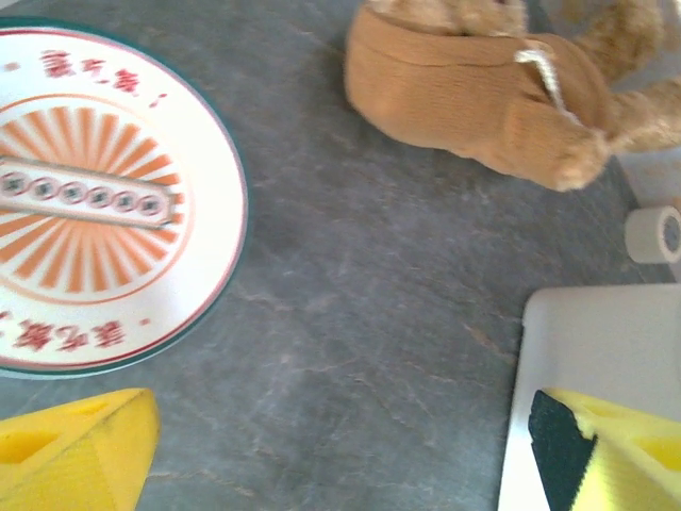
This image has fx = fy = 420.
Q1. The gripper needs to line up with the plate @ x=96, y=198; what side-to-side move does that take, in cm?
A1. Left: 13.4 centimeters.

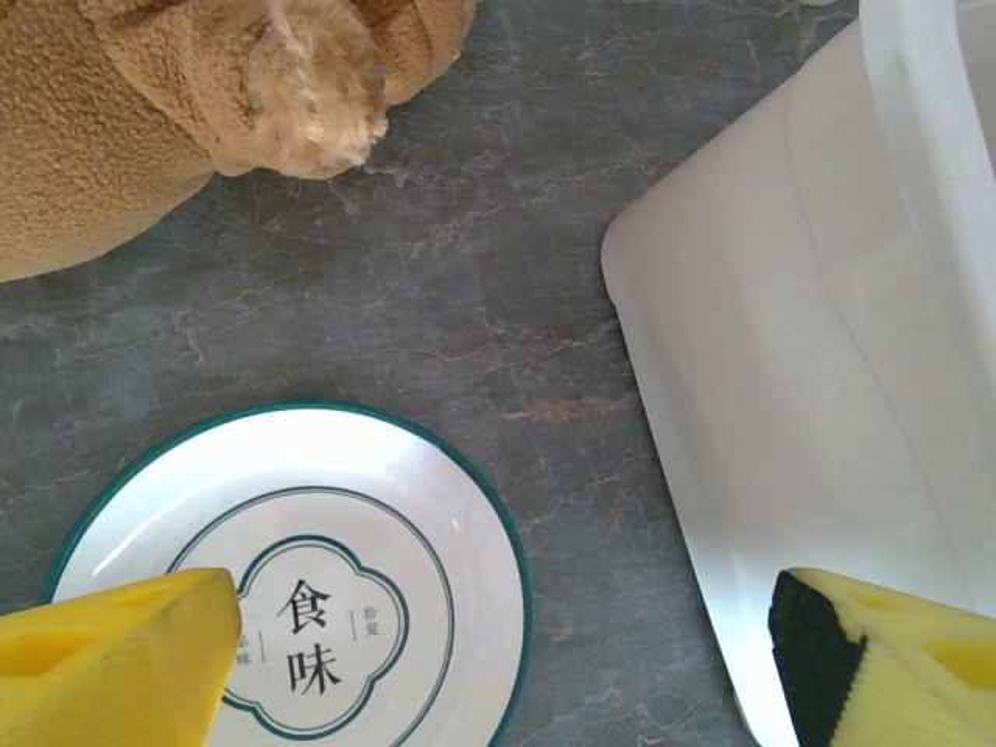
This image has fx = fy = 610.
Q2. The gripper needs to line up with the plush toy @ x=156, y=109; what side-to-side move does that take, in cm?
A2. Left: 9.5 centimeters.

